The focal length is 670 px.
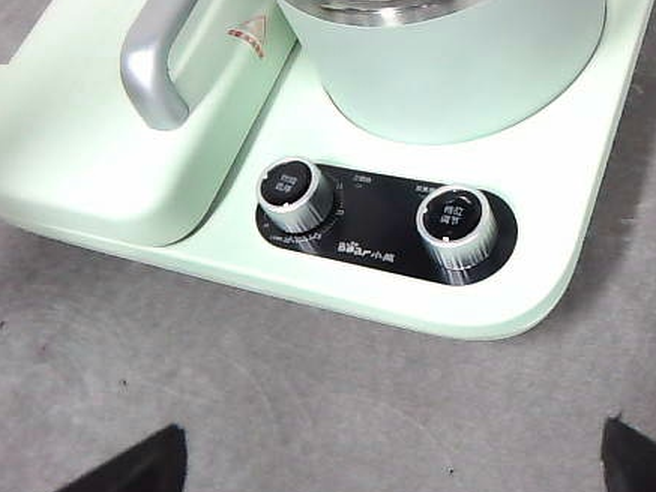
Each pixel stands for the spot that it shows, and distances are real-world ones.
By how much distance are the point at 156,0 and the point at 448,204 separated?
0.179 meters

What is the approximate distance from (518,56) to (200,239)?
0.602 ft

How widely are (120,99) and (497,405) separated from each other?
25.8cm

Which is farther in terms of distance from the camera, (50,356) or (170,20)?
(50,356)

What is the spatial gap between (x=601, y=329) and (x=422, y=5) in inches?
6.80

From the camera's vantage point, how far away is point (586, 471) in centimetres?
29.0

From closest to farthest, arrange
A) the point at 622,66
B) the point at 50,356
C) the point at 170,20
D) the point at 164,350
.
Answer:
the point at 622,66, the point at 170,20, the point at 164,350, the point at 50,356

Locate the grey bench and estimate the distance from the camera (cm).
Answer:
(352, 434), 33.8 cm

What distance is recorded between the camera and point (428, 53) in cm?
28.7

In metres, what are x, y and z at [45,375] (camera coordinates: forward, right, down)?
(0.428, -0.170, 0.079)

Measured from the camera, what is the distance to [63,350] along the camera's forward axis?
0.432 m

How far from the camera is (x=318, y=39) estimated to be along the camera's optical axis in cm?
31.4

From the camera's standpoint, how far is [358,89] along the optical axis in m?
0.330

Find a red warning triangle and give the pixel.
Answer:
[248,32]

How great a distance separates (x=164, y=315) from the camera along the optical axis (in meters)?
0.418

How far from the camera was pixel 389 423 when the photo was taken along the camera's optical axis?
1.095 ft

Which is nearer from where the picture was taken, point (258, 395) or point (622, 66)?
point (622, 66)

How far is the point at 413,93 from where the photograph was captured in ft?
1.021

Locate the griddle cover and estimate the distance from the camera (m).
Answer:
(95, 119), 0.388 m

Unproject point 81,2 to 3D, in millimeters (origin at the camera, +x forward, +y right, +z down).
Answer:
(450, -152, -152)
